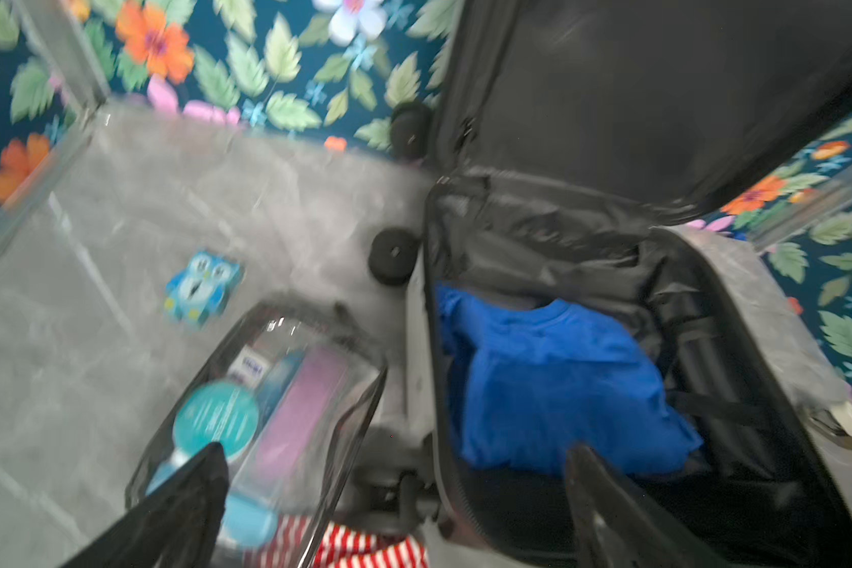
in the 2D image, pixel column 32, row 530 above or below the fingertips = Below
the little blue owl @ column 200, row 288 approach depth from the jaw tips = 242 mm
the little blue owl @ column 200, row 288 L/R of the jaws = Left
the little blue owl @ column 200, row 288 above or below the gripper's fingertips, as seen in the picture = Above
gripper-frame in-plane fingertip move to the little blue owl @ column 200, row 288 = 203 mm to the left and 86 mm down
